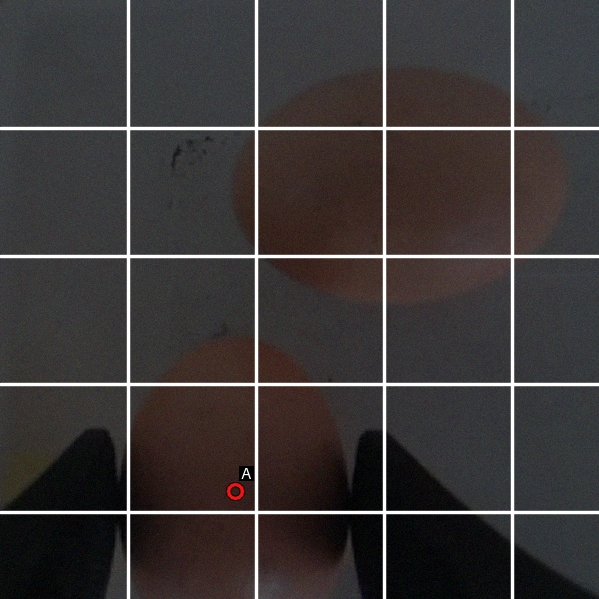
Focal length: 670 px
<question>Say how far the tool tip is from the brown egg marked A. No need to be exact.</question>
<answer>17 millimeters.</answer>
